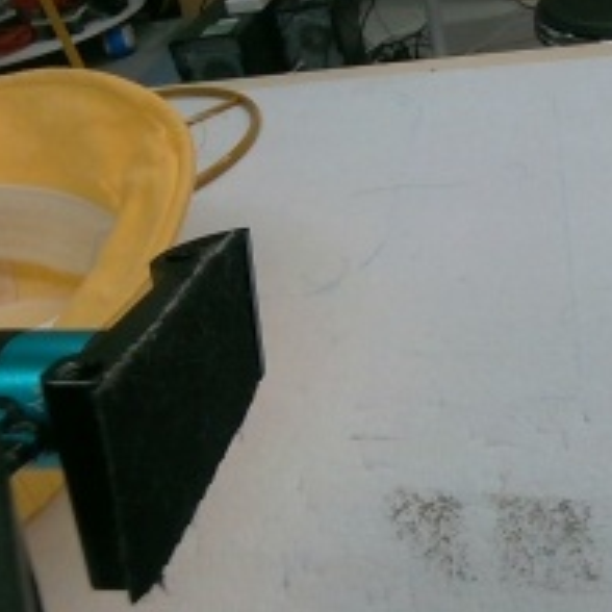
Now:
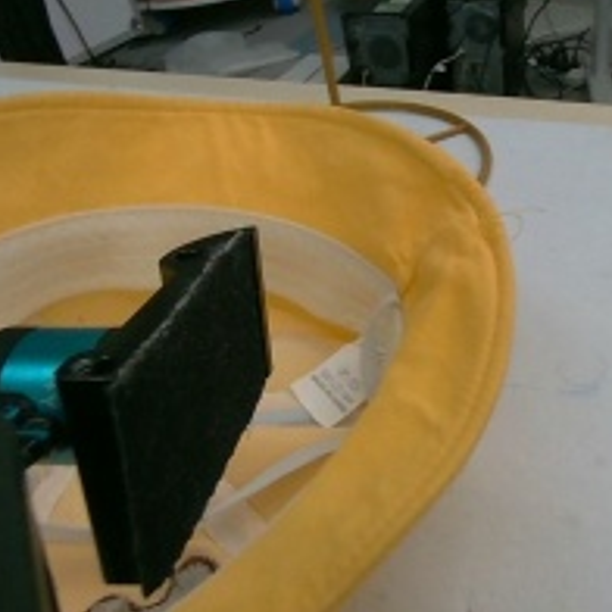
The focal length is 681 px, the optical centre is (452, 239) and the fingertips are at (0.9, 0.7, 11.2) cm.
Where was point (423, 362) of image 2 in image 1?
[112, 260]
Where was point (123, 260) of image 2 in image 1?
out of view
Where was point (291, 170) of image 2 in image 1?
[11, 137]
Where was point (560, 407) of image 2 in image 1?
[303, 306]
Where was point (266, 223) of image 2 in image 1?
out of view
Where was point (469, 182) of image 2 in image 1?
[160, 105]
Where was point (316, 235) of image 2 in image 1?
[42, 192]
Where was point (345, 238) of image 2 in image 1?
[67, 188]
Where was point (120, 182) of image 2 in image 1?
out of view
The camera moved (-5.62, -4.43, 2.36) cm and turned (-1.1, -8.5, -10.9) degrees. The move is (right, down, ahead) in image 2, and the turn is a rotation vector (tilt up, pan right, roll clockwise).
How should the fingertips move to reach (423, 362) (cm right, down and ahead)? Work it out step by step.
In image 1: (112, 260)
Lens distortion: small
Corrected for the turn = (112, 260) rotated by (1.1, 8.5, 10.9) degrees = (233, 194)
Shift in x = 233 - 423 = -190 px
Pixels from centre = 233 - 452 = -219 px
Depth = (focal length * move right - pixels from centre * move ahead) / shift = (681 * (-5.62) - (-219) * 2.36) / (-190) = (-3827.22 - (-516.84)) / (-190) = -3310.38 / (-190) = 17.4 cm
Right of the camera = (x - centre x) * depth / focal length = (423 - 452) * 17.4 / 681 = -0.7 cm
Down from the camera = (y - centre y) * depth / focal length = (362 - 239) * 17.4 / 681 = 3.1 cm
From the fingertips = (right, down, depth) - fingertips = (-0.7, 3.1, 17.4) - (0.9, 0.7, 11.2) = (-1.6, 2.4, 6.2) cm
Between the fingers? no
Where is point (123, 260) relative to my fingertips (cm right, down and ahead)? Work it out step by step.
In image 1: out of view, so can't triangulate
Estimated depth: about 24.2 cm
Right of the camera = (x - centre x) * depth / focal length = (123 - 452) * 24.2 / 681 = -11.7 cm
Down from the camera = (y - centre y) * depth / focal length = (260 - 239) * 24.2 / 681 = 0.7 cm
From the fingertips = (right, down, depth) - fingertips = (-11.7, 0.7, 24.2) - (0.9, 0.7, 11.2) = (-12.6, 0.0, 13.0) cm
Between the fingers? no
